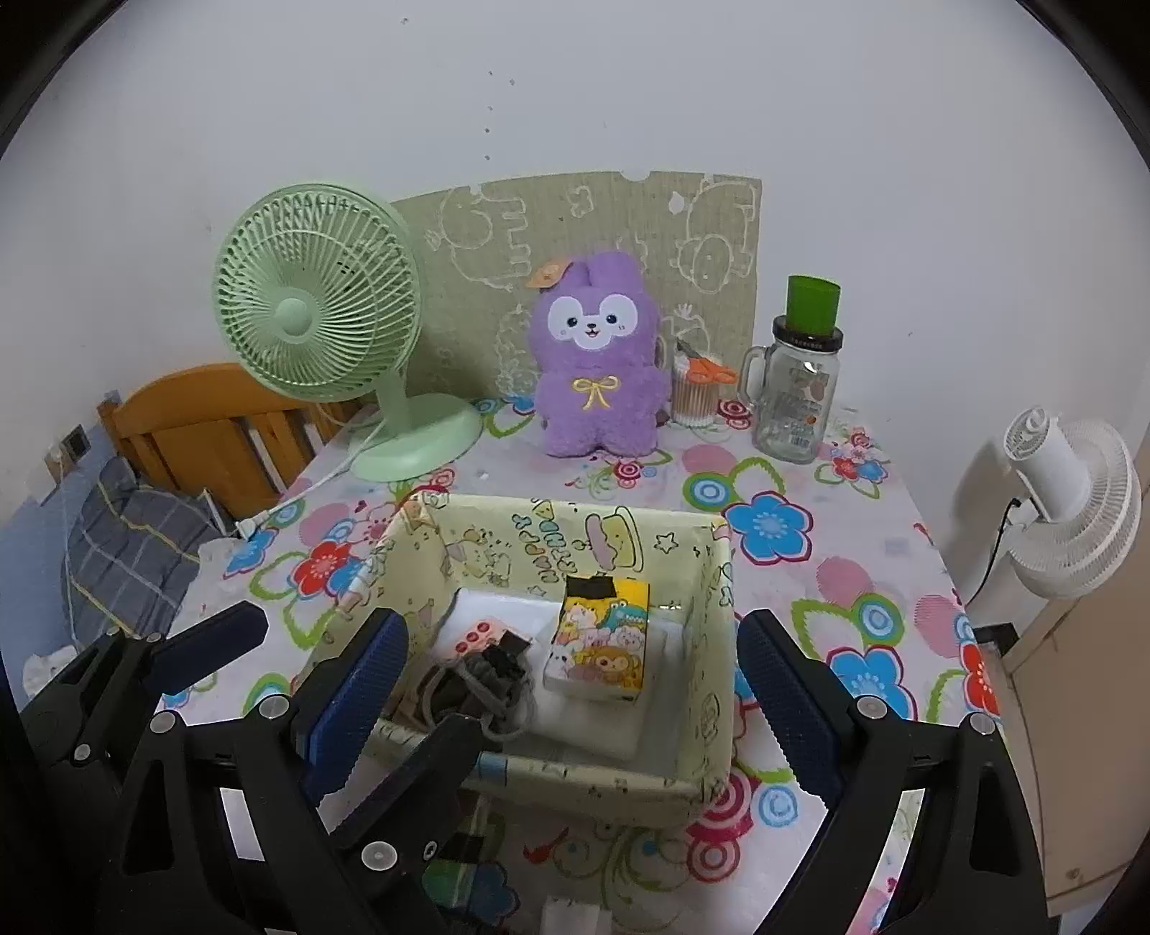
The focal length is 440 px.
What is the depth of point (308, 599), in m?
0.332
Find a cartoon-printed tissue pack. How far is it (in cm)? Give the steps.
Position in the image: (600, 640)
Opposite edges: (555, 633), (646, 643)
Size in pixels = √((646 − 555)² + (643 − 633)²) = 92 px
Real size ≈ 5.0 cm
Depth = focal length × real size ÷ size in pixels = 440 × 5.0 ÷ 92 = 23.9 cm
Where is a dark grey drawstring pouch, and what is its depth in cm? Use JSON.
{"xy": [481, 677], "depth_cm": 21.8}
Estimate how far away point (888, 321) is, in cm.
42.5
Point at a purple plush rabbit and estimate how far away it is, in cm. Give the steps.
Position in the image: (596, 366)
Opposite edges: (535, 362), (656, 351)
Size in pixels = √((656 − 535)² + (362 − 351)²) = 121 px
Real size ≈ 12.5 cm
Depth = focal length × real size ÷ size in pixels = 440 × 12.5 ÷ 121 = 45.5 cm
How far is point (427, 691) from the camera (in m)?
0.212
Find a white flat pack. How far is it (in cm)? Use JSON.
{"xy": [503, 610], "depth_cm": 30.1}
